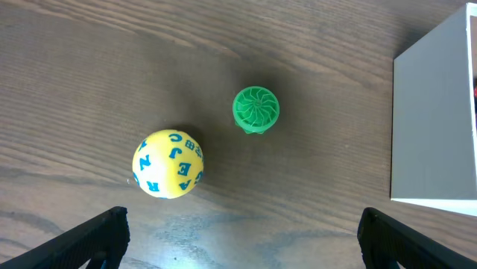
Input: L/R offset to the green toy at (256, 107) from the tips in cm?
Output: right: 1.7 cm
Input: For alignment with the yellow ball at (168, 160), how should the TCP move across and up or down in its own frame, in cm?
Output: left: 6.1 cm, then down: 3.8 cm
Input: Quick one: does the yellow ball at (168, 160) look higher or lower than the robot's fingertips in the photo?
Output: higher
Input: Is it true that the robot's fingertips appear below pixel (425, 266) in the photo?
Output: no
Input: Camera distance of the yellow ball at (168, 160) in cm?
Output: 20.7 cm
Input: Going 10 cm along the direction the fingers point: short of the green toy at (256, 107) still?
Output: yes
